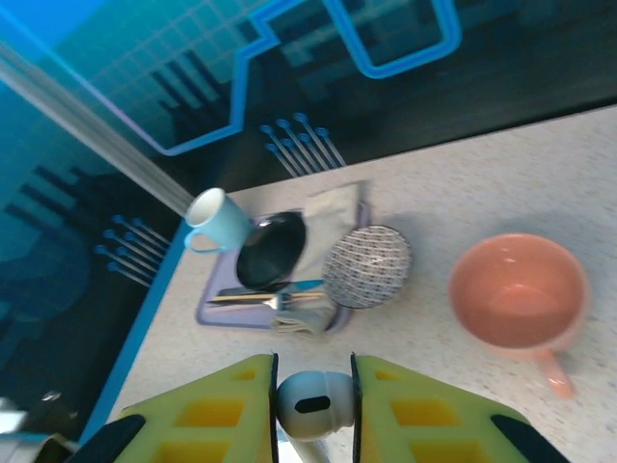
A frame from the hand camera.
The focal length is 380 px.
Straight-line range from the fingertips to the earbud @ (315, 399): 1.3 cm.
